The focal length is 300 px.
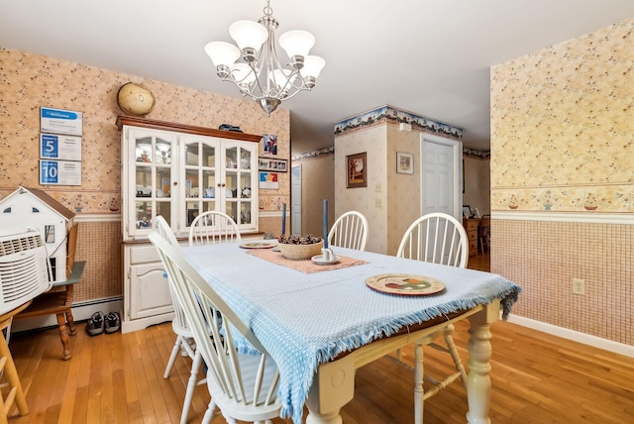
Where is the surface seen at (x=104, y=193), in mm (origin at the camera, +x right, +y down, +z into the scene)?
(-1856, -160, 2582)

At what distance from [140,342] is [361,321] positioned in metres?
2.09

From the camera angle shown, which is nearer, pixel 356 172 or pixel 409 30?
pixel 409 30

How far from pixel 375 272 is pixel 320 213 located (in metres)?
4.44

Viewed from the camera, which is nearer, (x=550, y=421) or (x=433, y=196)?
(x=550, y=421)

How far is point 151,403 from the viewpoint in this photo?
4.85ft

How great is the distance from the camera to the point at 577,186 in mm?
2109

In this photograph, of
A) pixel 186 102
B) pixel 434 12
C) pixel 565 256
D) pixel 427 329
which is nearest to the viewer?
pixel 427 329

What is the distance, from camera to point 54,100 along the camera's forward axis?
2.39 metres

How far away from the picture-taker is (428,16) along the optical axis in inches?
73.3

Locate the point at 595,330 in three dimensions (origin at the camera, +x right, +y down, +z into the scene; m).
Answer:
(1.92, 0.82, 2.04)

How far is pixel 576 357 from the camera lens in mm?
1889

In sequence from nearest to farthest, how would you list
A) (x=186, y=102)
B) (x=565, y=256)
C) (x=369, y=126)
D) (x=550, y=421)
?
(x=550, y=421) → (x=565, y=256) → (x=186, y=102) → (x=369, y=126)

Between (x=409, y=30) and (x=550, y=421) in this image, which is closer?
(x=550, y=421)

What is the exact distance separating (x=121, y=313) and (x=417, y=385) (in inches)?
96.5

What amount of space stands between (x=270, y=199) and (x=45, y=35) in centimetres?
228

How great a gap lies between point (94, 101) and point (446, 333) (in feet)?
10.3

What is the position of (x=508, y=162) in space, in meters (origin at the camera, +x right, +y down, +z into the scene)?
(1.59, -0.41, 2.46)

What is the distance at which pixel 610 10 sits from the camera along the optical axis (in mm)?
1812

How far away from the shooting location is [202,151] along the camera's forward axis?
8.88 feet

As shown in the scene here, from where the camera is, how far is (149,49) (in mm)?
2229

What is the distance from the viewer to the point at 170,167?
2.55 metres

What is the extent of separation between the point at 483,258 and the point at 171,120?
17.6ft
